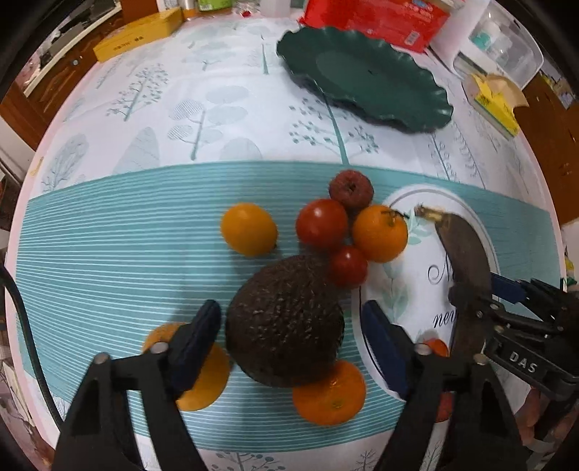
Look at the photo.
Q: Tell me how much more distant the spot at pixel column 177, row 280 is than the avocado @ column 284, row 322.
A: roughly 2.0 inches
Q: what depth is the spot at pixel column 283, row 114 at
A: roughly 7.1 inches
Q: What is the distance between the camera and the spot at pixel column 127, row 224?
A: roughly 5.6 inches
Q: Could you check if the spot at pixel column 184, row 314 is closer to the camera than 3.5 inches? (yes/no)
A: no
